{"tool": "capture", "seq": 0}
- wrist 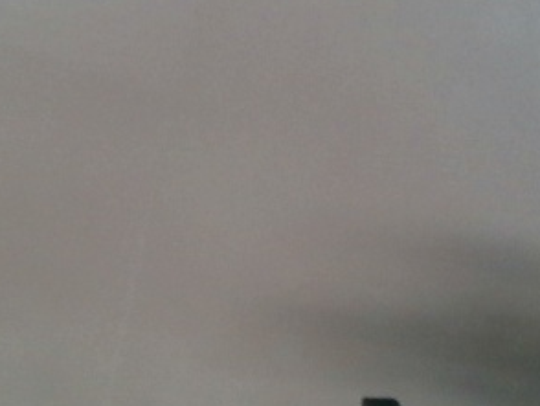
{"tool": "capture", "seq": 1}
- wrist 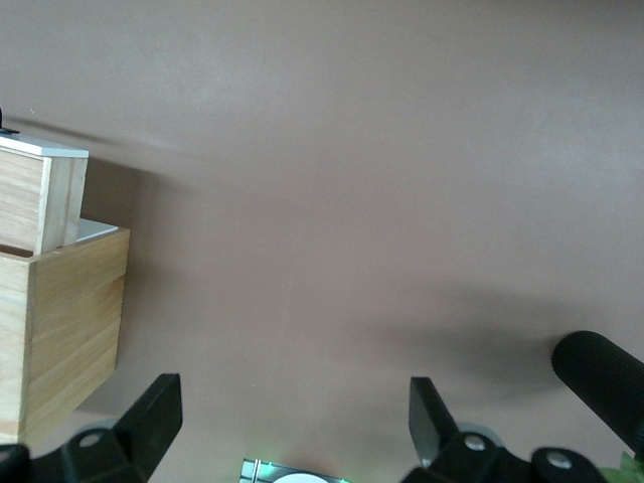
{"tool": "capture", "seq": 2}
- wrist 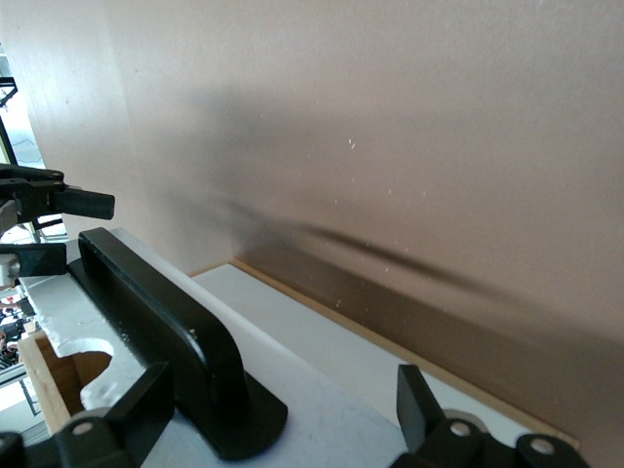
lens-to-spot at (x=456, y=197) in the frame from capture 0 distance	61 cm
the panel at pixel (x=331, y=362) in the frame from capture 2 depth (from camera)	26 cm
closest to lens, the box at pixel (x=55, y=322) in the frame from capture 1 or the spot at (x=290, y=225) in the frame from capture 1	the box at pixel (x=55, y=322) in the frame from capture 1
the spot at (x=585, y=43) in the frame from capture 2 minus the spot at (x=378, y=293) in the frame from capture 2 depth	-13 cm
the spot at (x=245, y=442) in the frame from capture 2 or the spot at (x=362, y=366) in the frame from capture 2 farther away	the spot at (x=362, y=366) in the frame from capture 2
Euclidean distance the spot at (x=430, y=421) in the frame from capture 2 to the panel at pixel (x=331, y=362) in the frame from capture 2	15 cm
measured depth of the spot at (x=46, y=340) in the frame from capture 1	46 cm
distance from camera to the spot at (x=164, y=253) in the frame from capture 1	61 cm
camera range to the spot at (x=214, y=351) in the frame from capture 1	64 cm
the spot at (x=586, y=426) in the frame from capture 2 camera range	19 cm
